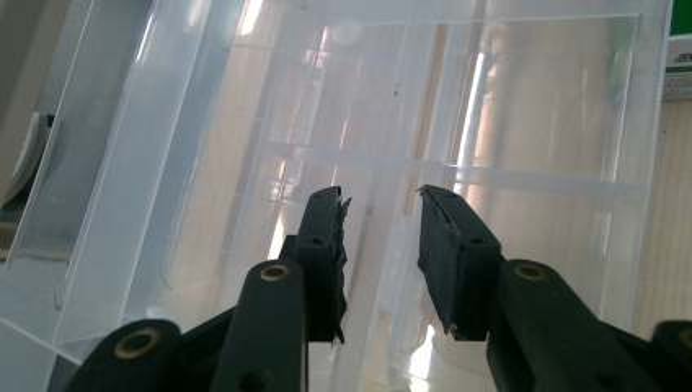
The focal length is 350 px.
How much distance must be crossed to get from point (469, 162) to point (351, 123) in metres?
0.109

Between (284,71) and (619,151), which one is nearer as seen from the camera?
(619,151)

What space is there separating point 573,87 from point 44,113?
6.219ft

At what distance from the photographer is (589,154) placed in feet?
0.820

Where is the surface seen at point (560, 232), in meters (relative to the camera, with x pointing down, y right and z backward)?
(0.027, 0.153, -0.248)

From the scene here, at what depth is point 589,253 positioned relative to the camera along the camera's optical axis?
9.41 inches

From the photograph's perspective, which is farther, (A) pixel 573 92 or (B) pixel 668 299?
(A) pixel 573 92

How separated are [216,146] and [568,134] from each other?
0.326 m

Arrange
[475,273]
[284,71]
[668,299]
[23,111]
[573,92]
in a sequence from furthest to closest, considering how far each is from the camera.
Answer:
[23,111], [284,71], [573,92], [668,299], [475,273]

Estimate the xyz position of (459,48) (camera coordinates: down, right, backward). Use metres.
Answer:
(-0.124, 0.097, -0.297)

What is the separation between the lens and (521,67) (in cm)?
27.9

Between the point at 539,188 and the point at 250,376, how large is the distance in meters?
0.261

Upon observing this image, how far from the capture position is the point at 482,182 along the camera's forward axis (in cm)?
27.3

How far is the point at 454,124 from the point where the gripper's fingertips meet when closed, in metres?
0.204

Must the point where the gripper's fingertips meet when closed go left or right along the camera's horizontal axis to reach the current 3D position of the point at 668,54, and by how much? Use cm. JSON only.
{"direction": "right", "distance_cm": 16.7}

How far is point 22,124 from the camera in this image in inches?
39.19

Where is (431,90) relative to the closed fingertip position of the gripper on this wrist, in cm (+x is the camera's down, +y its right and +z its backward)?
(-9.5, 6.3, -18.7)

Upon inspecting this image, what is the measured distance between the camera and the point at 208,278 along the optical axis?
349 millimetres

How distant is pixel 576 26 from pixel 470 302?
10.94 inches

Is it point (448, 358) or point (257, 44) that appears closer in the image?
point (448, 358)

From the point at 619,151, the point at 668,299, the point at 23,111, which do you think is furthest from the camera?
the point at 23,111

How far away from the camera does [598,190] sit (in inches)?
9.57

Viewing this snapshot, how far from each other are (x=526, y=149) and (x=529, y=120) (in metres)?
0.024

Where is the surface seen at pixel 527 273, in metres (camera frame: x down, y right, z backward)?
(0.018, 0.041, -0.079)

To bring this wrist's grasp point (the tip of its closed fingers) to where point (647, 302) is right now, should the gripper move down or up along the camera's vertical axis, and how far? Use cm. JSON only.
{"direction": "down", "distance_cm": 6.2}

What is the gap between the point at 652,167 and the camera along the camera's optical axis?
8.90 inches

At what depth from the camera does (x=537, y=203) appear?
0.257m
